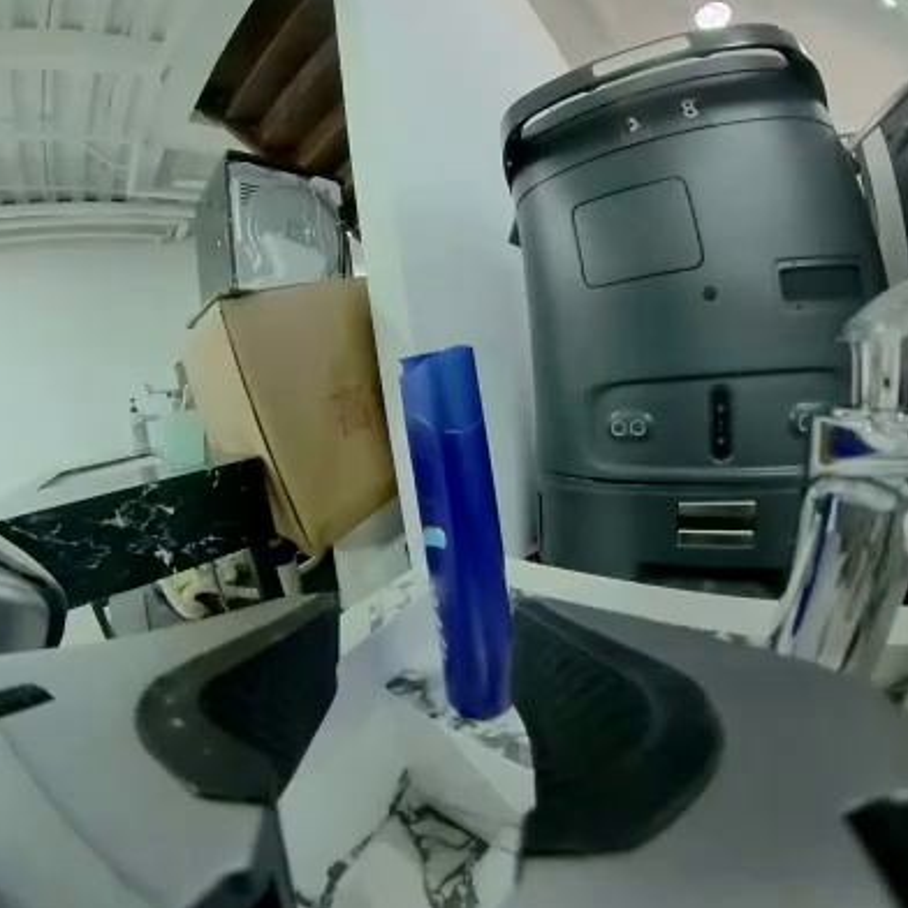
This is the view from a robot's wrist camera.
What is the Euclidean distance between the bottle at (441, 385) and the cardboard box at (281, 364) in cm?
about 48.6 cm
is the bottle at (441, 385) over 1 cm wide
yes
